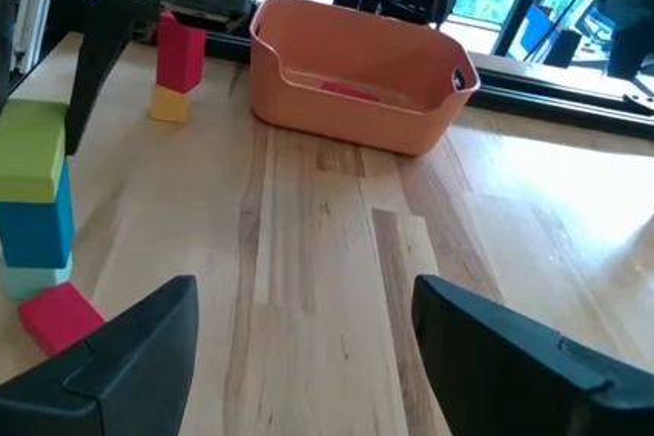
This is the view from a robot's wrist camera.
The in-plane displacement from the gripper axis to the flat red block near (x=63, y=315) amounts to 0.12m to the left and 0.09m down.
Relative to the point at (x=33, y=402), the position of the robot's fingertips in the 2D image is higher.
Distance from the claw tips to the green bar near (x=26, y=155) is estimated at 0.16m.
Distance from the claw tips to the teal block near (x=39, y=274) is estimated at 0.20m.
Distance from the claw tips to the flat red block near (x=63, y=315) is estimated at 0.19m.
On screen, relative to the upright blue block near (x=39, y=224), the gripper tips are lower.
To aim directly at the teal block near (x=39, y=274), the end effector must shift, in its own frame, down.
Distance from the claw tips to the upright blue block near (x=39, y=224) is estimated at 0.18m.
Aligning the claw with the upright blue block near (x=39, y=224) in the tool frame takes 0.12m to the left and 0.04m down.
